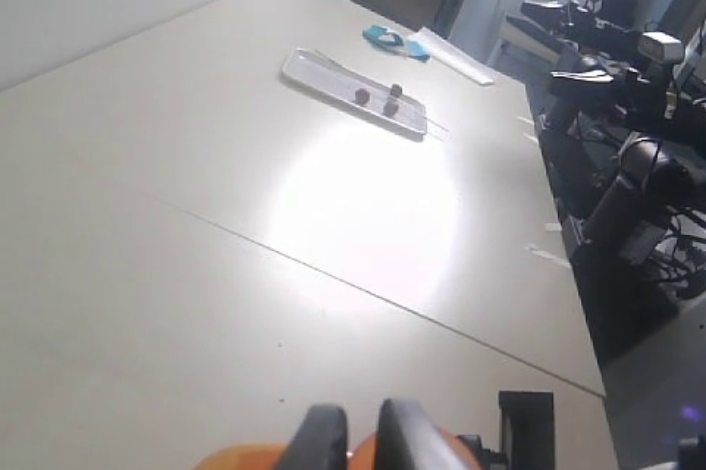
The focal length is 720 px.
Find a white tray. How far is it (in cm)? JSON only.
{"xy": [307, 68], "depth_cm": 136.3}
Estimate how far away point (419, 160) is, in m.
1.23
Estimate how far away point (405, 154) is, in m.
1.23
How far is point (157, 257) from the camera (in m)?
0.69
